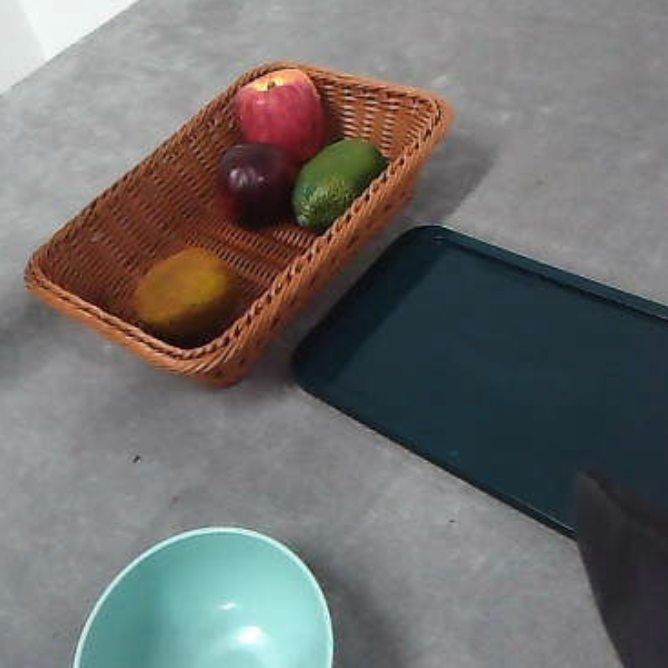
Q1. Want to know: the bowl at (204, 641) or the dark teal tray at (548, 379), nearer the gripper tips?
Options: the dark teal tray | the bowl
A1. the bowl

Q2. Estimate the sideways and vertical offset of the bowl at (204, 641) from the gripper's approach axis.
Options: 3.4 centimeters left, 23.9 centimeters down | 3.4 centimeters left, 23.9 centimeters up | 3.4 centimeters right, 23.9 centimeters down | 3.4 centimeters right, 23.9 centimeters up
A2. 3.4 centimeters left, 23.9 centimeters down

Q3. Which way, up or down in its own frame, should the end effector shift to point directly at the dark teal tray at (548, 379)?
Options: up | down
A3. down

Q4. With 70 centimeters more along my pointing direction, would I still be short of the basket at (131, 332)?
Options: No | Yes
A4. No

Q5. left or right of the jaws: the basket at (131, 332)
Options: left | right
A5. left

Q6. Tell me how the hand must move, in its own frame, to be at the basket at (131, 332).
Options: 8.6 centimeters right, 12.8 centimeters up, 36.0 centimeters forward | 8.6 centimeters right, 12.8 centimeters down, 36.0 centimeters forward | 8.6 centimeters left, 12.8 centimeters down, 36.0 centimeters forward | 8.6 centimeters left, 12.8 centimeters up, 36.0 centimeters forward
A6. 8.6 centimeters left, 12.8 centimeters down, 36.0 centimeters forward

